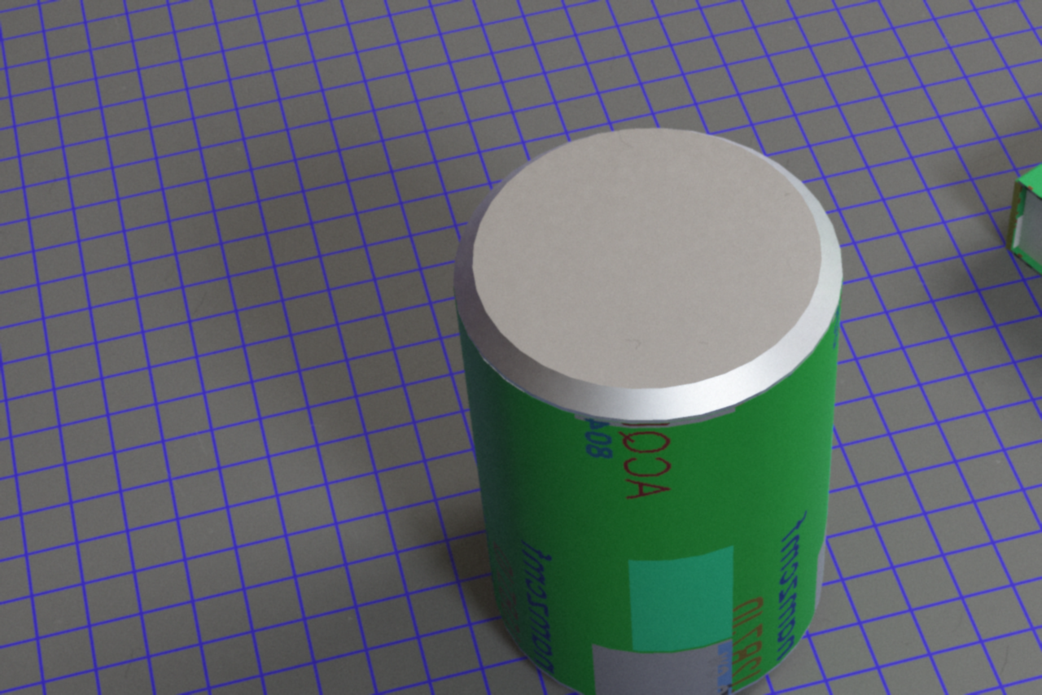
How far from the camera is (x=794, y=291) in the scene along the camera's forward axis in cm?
43.0

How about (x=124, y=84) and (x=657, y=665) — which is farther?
(x=124, y=84)

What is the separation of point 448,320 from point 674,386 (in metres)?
0.165

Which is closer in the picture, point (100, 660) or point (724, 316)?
point (724, 316)

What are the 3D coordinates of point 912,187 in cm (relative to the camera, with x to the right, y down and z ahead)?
(10.0, -4.1, 59.4)

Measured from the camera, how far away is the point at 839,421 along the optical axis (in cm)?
54.8

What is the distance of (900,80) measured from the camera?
24.34 inches

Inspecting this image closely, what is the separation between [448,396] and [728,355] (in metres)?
0.150

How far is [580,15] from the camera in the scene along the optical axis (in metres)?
0.643

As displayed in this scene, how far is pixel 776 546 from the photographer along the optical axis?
1.522 ft

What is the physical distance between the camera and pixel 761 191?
44.6 cm

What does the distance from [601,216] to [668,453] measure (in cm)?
5.0

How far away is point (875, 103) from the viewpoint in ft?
2.013

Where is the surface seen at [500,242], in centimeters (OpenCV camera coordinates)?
(-0.4, -2.0, 44.2)

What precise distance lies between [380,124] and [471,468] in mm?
119

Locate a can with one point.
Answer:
[652, 408]

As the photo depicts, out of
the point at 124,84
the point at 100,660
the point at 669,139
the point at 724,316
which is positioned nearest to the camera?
the point at 724,316

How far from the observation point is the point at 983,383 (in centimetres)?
55.2
